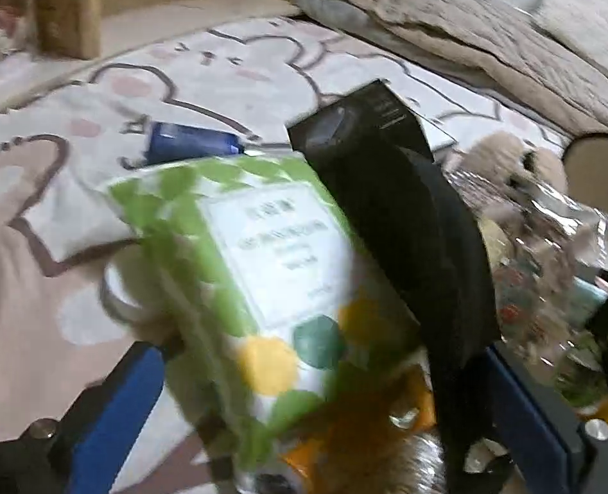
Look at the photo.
straight-line distance the spot at <287, 346> to the orange wrapper at <363, 412>:
4.6 cm
distance between the spot at <190, 188> and the spot at <22, 31>:
41.7 cm
proximity winner the spot at <516, 69> vs the green-and-white dotted packet at <267, 284>:
the green-and-white dotted packet at <267, 284>
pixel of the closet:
no closet visible
the spot at <291, 363> depth value:
16.1 cm
